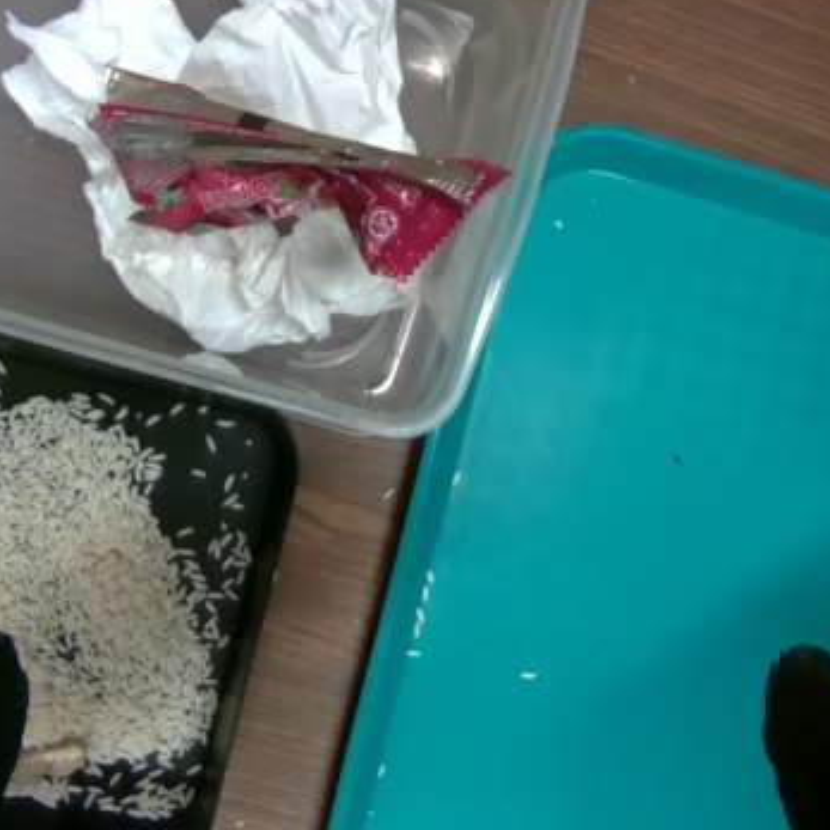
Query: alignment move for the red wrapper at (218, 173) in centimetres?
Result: 5.9 centimetres left, 2.7 centimetres up
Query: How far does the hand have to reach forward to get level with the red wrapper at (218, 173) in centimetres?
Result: around 19.3 centimetres
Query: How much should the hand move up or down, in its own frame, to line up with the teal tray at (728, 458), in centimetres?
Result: 9.6 centimetres down
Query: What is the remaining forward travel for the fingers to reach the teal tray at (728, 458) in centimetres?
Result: around 21.8 centimetres
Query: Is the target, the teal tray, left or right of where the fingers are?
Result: right
